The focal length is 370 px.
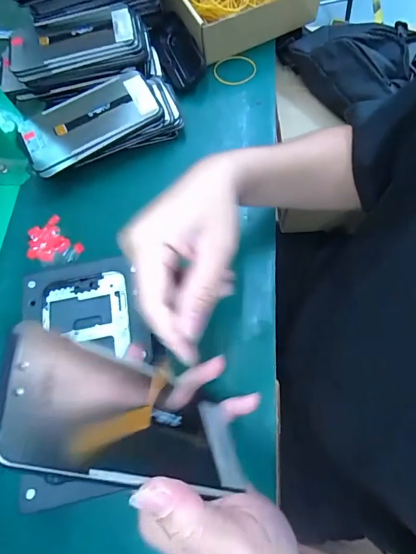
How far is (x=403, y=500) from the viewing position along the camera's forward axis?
0.293 meters

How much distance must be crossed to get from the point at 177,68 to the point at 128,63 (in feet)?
0.229

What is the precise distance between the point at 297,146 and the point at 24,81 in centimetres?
35.1

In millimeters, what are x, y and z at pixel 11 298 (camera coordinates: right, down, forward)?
(-206, 17, 425)

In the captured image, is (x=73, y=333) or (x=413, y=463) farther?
(x=73, y=333)

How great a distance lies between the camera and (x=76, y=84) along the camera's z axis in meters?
0.457

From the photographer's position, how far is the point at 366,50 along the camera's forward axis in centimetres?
44.4

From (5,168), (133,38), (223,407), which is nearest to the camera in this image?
(223,407)

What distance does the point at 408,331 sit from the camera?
12.13 inches

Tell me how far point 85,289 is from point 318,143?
10.46 inches

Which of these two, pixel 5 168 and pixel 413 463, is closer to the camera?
pixel 413 463

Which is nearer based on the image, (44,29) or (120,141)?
(120,141)

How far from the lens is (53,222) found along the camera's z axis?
443mm

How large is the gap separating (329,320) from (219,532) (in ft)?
0.911

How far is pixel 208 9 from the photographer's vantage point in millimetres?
435

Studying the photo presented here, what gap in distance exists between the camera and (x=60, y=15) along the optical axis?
1.481 feet

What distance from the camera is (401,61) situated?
44.6 centimetres

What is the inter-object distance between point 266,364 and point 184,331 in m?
0.191

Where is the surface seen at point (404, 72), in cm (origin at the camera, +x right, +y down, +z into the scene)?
(27.7, -28.6, 45.0)

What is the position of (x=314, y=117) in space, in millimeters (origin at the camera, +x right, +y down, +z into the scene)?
(168, -249, 524)

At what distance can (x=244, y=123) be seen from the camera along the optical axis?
45.4 cm

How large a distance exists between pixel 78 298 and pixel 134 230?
0.487 feet

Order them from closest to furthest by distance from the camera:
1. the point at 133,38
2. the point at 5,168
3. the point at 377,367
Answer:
the point at 377,367
the point at 133,38
the point at 5,168
